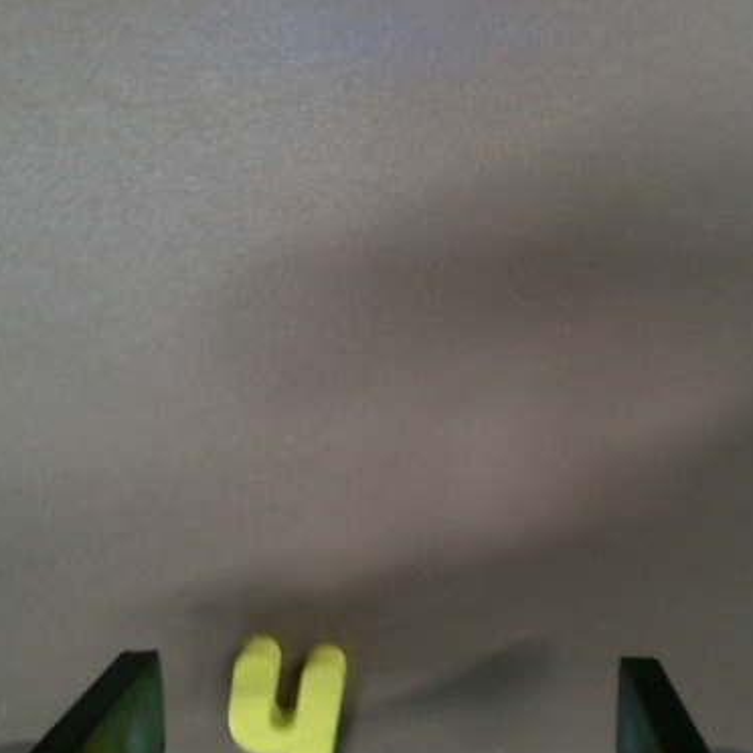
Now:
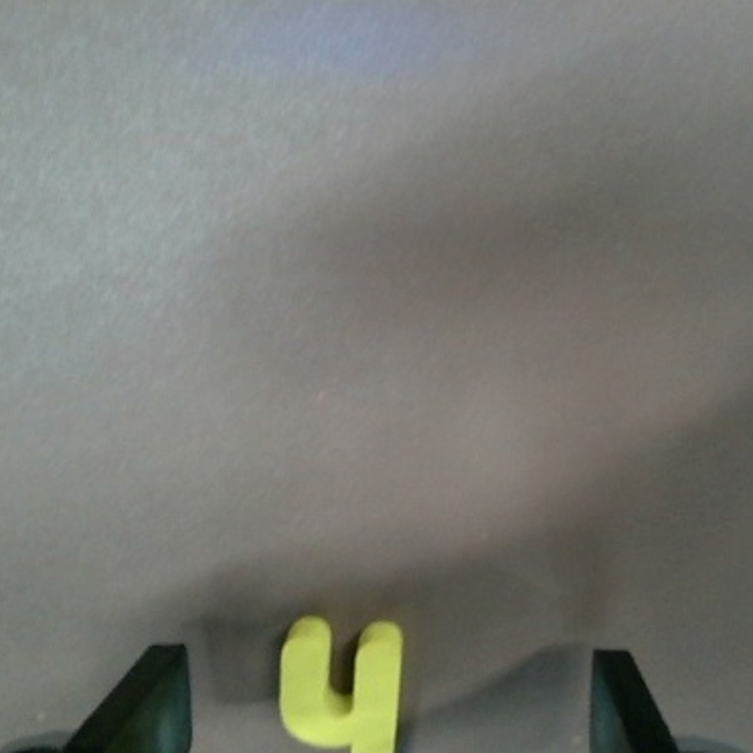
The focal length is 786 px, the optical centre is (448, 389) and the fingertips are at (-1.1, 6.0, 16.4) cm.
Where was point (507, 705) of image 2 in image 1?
[442, 721]
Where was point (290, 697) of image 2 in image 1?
[238, 711]
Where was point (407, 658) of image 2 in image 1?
[350, 678]
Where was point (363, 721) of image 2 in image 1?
[304, 736]
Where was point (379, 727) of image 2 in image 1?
[318, 742]
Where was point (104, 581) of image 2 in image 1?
[77, 590]
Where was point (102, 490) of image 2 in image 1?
[84, 505]
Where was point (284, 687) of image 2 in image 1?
[234, 701]
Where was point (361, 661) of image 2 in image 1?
[306, 679]
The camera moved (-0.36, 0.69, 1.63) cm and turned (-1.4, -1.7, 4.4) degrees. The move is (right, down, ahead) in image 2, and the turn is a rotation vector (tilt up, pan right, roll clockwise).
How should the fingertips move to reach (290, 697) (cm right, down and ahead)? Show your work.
In image 1: (238, 711)
Lens distortion: small
Corrected for the turn = (238, 711) rotated by (1.4, 1.7, -4.4) degrees = (289, 701)
Parallax in y = 701 - 697 = 4 px, too small to triangulate
Depth by eye ~ 15.3 cm
Right of the camera = (x - centre x) * depth / focal length = (290 - 448) * 15.3 / 786 = -3.1 cm
Down from the camera = (y - centre y) * depth / focal length = (697 - 389) * 15.3 / 786 = 6.0 cm
From the fingertips = (right, down, depth) - fingertips = (-3.1, 6.0, 15.3) - (-1.1, 6.0, 16.4) = (-2.0, 0.0, -1.1) cm
If I closed now, would that point be between the fingertips? maybe
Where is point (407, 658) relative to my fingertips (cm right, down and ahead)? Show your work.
In image 1: (350, 678)
Lens distortion: small, but there's too little parallax to triangulate reliably
Depth by eye ~ 16.0 cm
Right of the camera = (x - centre x) * depth / focal length = (407 - 448) * 16.0 / 786 = -0.8 cm
Down from the camera = (y - centre y) * depth / focal length = (658 - 389) * 16.0 / 786 = 5.5 cm
From the fingertips = (right, down, depth) - fingertips = (-0.8, 5.5, 16.0) - (-1.1, 6.0, 16.4) = (0.3, -0.5, -0.4) cm
If I closed now, would that point be between the fingertips? yes
